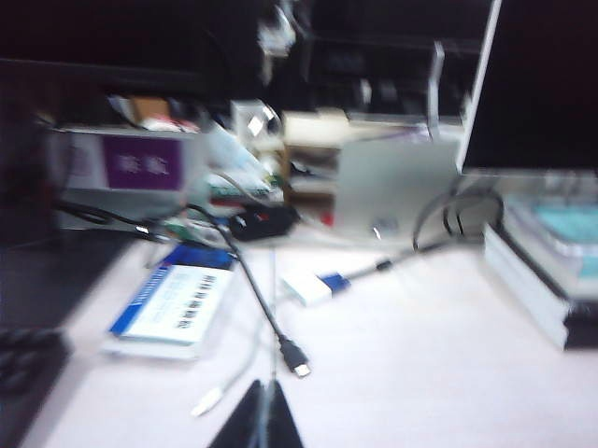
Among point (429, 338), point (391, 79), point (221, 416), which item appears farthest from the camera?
point (391, 79)

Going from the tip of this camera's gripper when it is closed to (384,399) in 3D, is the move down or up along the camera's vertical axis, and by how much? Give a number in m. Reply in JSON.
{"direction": "down", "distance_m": 0.129}

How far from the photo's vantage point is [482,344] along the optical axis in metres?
0.48

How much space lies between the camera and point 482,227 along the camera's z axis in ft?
2.31

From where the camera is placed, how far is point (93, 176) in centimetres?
62.1

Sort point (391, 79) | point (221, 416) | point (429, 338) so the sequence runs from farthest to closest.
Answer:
point (391, 79)
point (429, 338)
point (221, 416)

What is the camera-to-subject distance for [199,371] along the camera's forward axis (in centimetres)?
42.6

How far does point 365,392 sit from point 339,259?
0.25 m

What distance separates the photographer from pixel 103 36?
0.40m

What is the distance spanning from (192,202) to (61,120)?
205 mm

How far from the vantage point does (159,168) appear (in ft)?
2.06

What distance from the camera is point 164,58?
406mm

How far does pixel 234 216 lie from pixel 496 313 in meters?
0.40

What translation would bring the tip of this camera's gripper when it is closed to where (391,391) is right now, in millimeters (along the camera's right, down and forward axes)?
(91, 124, 319)

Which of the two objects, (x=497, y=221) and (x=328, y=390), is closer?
(x=328, y=390)

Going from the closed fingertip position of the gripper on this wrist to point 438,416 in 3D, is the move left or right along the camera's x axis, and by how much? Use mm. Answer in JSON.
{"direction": "right", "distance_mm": 130}

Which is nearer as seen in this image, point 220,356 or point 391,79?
point 220,356

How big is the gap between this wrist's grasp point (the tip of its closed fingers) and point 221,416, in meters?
0.32

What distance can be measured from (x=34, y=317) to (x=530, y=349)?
1.806ft

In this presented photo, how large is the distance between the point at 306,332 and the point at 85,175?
39.9 cm

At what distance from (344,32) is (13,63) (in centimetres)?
51.7

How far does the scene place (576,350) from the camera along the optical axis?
18.82 inches

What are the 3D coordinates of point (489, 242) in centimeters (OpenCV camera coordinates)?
(27.5, 2.6, 64.3)

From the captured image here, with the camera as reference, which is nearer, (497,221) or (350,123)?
(497,221)

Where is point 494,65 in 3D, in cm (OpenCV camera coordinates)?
(19.0, -16.2, 43.3)

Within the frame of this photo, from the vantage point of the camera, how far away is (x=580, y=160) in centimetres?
48.8

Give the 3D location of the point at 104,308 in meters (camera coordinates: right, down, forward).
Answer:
(-0.240, 0.099, 0.505)
